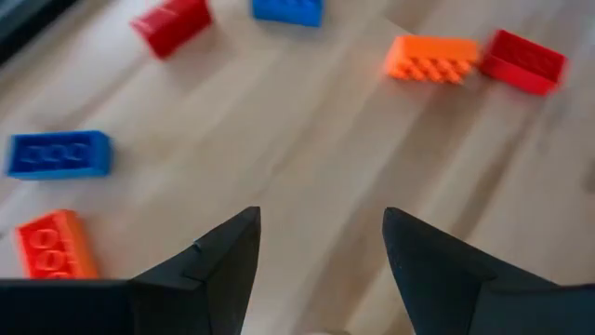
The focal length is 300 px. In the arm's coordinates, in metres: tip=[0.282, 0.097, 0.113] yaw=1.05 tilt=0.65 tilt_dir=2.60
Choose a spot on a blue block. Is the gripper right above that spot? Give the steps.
Blue block: pixel (62, 154)
Spot straight below the gripper: (311, 243)
Offset right in the image ~ -0.187 m
Offset up in the image ~ 0.063 m
Image right, in the arm's axes = (cos(yaw), sin(yaw)) = (cos(1.05), sin(1.05)) = (0.498, 0.867)
Image up, in the arm's axes = (-sin(yaw), cos(yaw)) = (-0.867, 0.498)
Move = offset right * image right + offset up * image up = -0.187 * (0.498, 0.867) + 0.063 * (-0.867, 0.498) = (-0.148, -0.131) m
New position = tip + move = (0.282, 0.097) + (-0.148, -0.131) = (0.134, -0.034) m
Distance to move = sqrt((-0.148)**2 + (-0.131)**2) = 0.198 m
Lined up (within 0.02 m)? 0.198 >= 0.02, so no
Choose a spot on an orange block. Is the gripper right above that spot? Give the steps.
Orange block: pixel (437, 60)
Spot straight below the gripper: (311, 243)
Offset right in the image ~ 0.104 m
Offset up in the image ~ 0.145 m
Image right, in the arm's axes = (cos(yaw), sin(yaw)) = (cos(1.05), sin(1.05)) = (0.498, 0.867)
Image up, in the arm's axes = (-sin(yaw), cos(yaw)) = (-0.867, 0.498)
Move = offset right * image right + offset up * image up = 0.104 * (0.498, 0.867) + 0.145 * (-0.867, 0.498) = (-0.074, 0.162) m
New position = tip + move = (0.282, 0.097) + (-0.074, 0.162) = (0.208, 0.259) m
Distance to move = sqrt((-0.074)**2 + 0.162**2) = 0.178 m
Lined up (within 0.02 m)? 0.178 >= 0.02, so no
